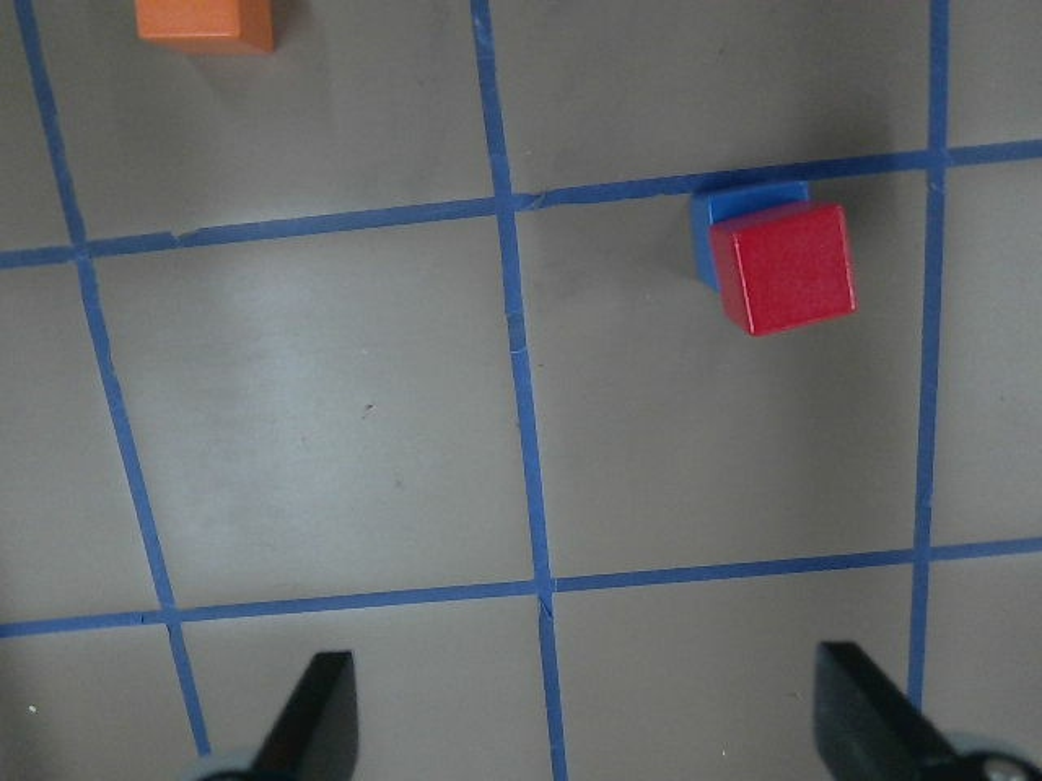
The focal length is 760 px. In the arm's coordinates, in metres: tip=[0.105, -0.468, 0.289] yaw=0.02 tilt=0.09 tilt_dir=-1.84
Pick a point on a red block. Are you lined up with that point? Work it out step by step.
Red block: pixel (783, 256)
Spot straight below the gripper: (557, 388)
Gap right in the image ≈ 0.101 m
Gap up in the image ≈ 0.077 m
Image right, in the arm's axes = (cos(yaw), sin(yaw)) = (cos(0.02), sin(0.02)) = (1.000, 0.020)
Image up, in the arm's axes = (-sin(yaw), cos(yaw)) = (-0.020, 1.000)
Move = gap right · image right + gap up · image up = 0.101 · (1.000, 0.020) + 0.077 · (-0.020, 1.000) = (0.099, 0.079) m
New position = tip + move = (0.105, -0.468) + (0.099, 0.079) = (0.204, -0.389) m
Length of the move = √(0.099² + 0.079²) = 0.127 m
Lined up (within 0.02 m)? 0.127 ≥ 0.02, so no
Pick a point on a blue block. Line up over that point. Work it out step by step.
Blue block: pixel (710, 207)
Spot straight below the gripper: (557, 388)
Gap right in the image ≈ 0.077 m
Gap up in the image ≈ 0.100 m
Image right, in the arm's axes = (cos(yaw), sin(yaw)) = (cos(0.02), sin(0.02)) = (1.000, 0.020)
Image up, in the arm's axes = (-sin(yaw), cos(yaw)) = (-0.020, 1.000)
Move = gap right · image right + gap up · image up = 0.077 · (1.000, 0.020) + 0.100 · (-0.020, 1.000) = (0.075, 0.102) m
New position = tip + move = (0.105, -0.468) + (0.075, 0.102) = (0.180, -0.366) m
Length of the move = √(0.075² + 0.102²) = 0.127 m
Already lined up (within 0.02 m)? 0.127 ≥ 0.02, so no
